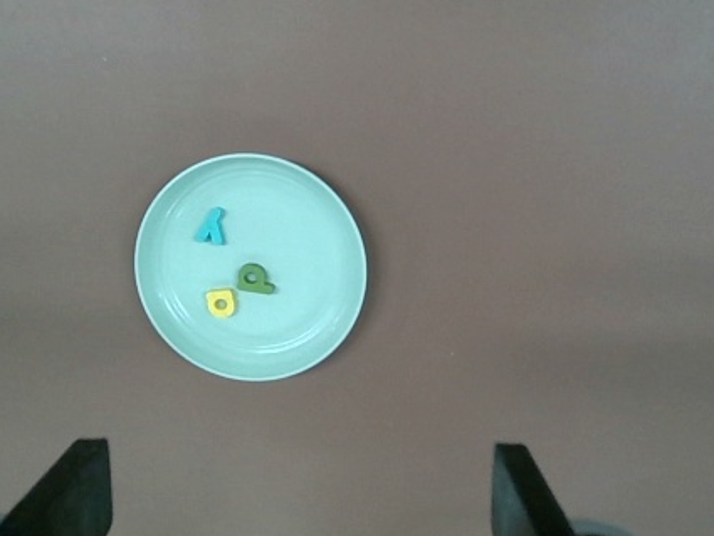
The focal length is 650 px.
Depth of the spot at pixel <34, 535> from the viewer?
11.6 centimetres
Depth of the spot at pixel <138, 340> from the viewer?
60.2 centimetres
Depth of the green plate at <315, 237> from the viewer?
56.2 centimetres
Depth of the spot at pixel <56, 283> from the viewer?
59.2 centimetres
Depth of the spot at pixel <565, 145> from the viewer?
53.4 centimetres
